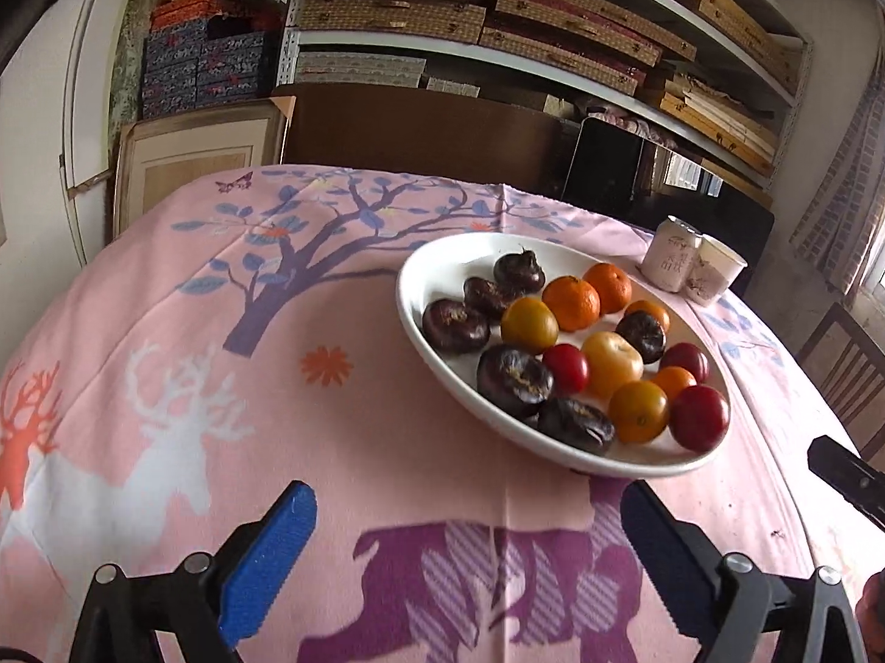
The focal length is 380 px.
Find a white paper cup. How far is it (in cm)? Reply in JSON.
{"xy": [717, 267], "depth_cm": 38.6}
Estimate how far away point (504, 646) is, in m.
0.122
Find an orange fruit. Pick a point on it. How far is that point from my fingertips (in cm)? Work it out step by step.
Where the fingertips would meet: pixel (466, 479), depth ≈ 13.1 cm
Orange fruit: pixel (571, 298), depth ≈ 25.7 cm
Forward = object depth - fingertip depth = 25.7 - 13.1 = 12.6 cm
Right of the fingertips ≈ 7.5 cm
Down from the fingertips ≈ -9.4 cm
Straight-line distance = sqrt(forward^2 + right^2 + down^2) = sqrt(12.6^2 + 7.5^2 + (-9.4)^2) = 17.4 cm
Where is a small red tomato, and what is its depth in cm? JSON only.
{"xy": [700, 410], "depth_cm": 17.7}
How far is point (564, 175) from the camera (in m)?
1.032
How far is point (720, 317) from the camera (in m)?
0.414
